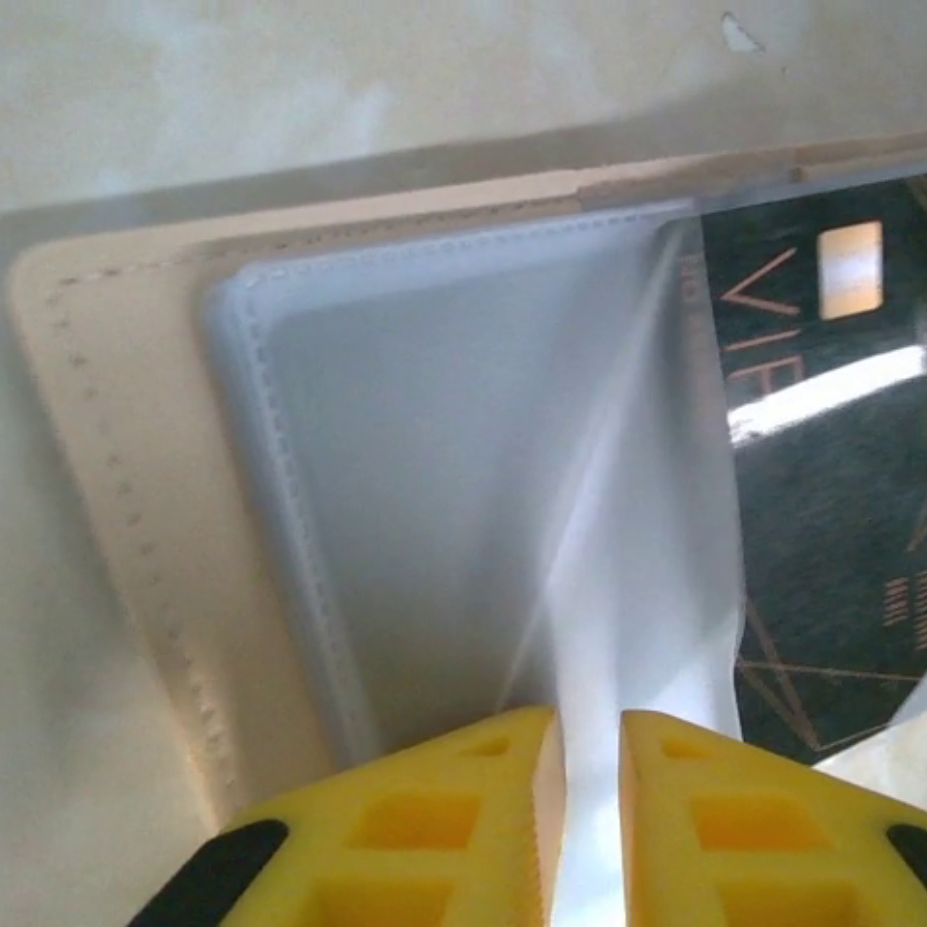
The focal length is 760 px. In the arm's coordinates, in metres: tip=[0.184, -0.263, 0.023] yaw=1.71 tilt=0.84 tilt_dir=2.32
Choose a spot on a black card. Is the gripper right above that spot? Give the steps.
Black card: pixel (841, 481)
Spot straight below the gripper: (511, 717)
Offset right in the picture: about 0.035 m
Offset up in the picture: about 0.032 m
Picture right, in the arm's axes = (cos(yaw), sin(yaw)) = (cos(1.71), sin(1.71)) = (-0.139, 0.990)
Picture up, in the arm's axes = (-sin(yaw), cos(yaw)) = (-0.990, -0.139)
Move = offset right * picture right + offset up * picture up = 0.035 * (-0.139, 0.990) + 0.032 * (-0.990, -0.139) = (-0.037, 0.030) m
Target = tip + move = (0.184, -0.263) + (-0.037, 0.030) = (0.147, -0.233) m
Length of the move = sqrt((-0.037)^2 + 0.030^2) = 0.048 m
Lined up (within 0.02 m)? 0.048 >= 0.02, so no
